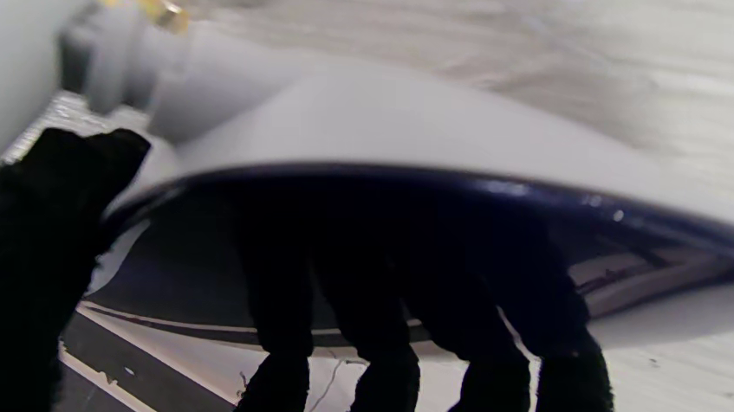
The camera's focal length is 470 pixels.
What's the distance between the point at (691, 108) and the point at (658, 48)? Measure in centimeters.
roughly 1.5 centimeters
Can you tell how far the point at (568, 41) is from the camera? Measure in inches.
roughly 3.8 inches
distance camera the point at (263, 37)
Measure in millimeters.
roughly 120 millimeters
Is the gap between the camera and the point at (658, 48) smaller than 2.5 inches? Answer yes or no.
no
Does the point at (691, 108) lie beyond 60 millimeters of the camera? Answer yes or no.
yes
